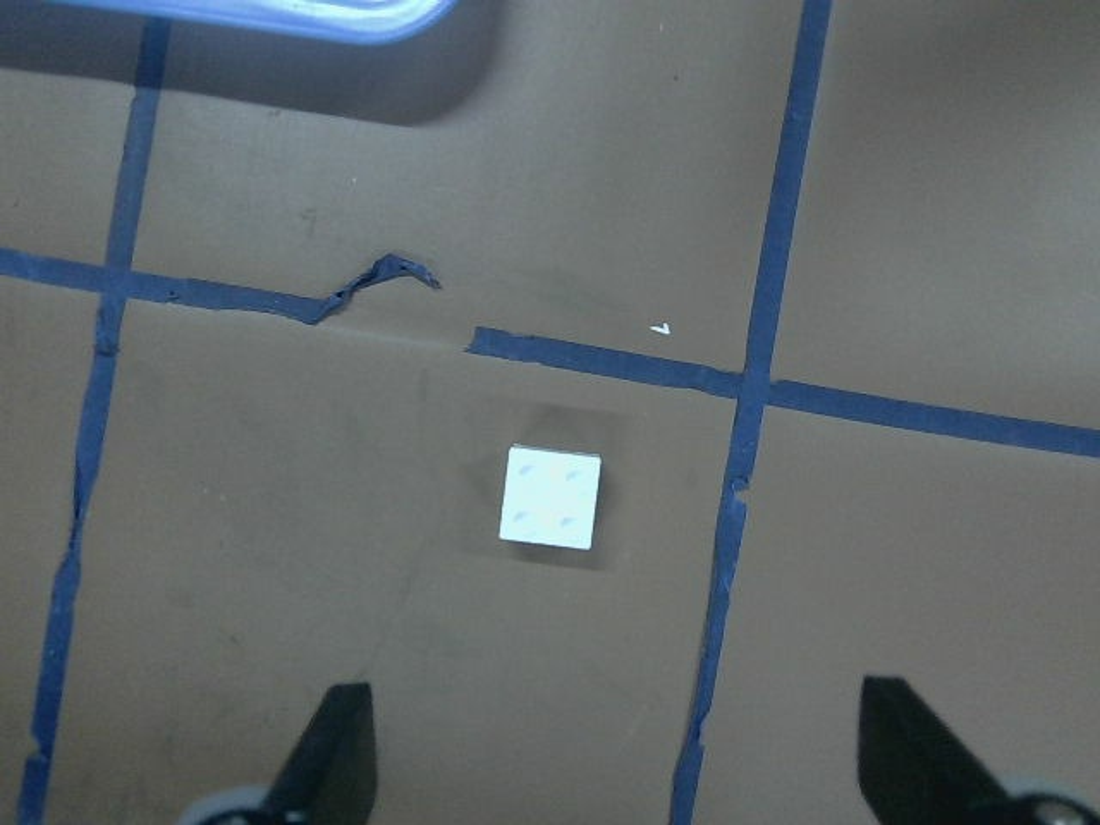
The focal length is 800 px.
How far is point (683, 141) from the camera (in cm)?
29.2
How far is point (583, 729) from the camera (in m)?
0.293
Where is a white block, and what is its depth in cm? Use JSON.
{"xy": [552, 485], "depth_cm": 27.5}
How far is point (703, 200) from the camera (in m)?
0.292
